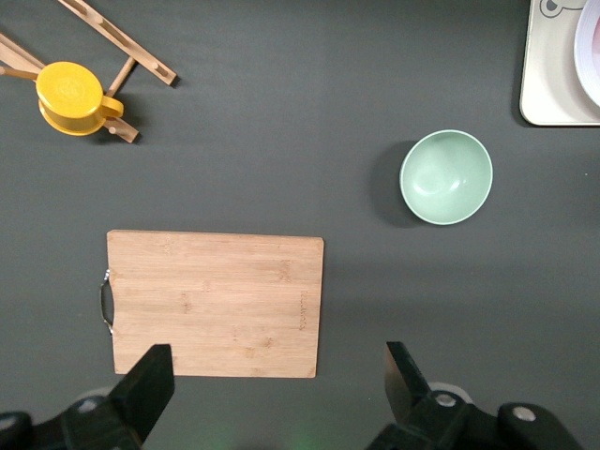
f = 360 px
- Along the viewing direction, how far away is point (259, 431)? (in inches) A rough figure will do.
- 25 in.
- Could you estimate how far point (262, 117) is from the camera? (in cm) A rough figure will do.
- 54 cm from the camera.
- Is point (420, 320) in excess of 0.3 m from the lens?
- yes
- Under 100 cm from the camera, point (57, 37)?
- yes
